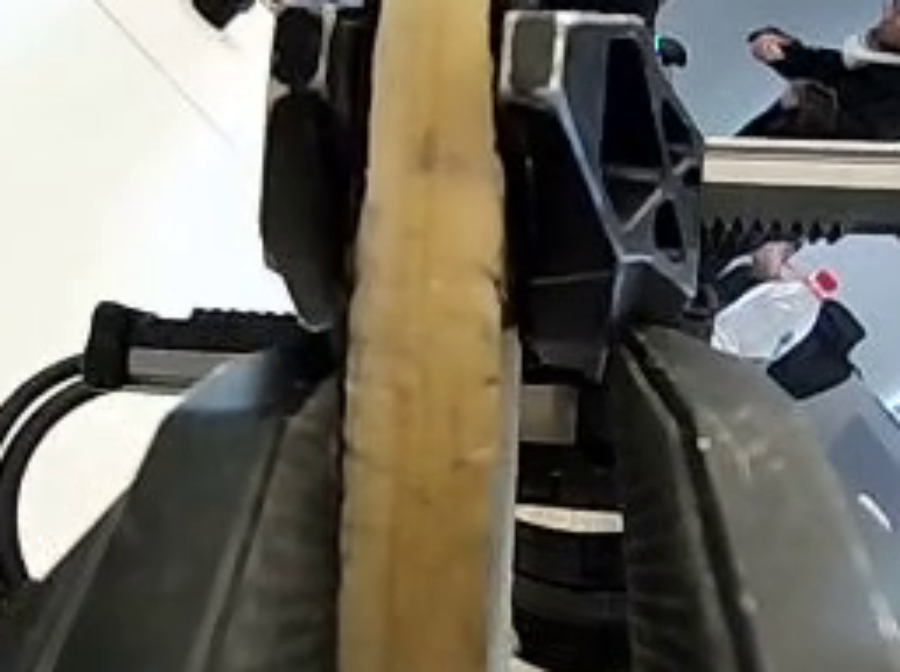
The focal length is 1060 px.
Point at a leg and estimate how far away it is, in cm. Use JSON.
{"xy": [428, 467], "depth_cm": 8.2}
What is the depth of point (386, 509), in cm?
8.2
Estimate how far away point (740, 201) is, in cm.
17.8
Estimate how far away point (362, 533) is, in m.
0.082
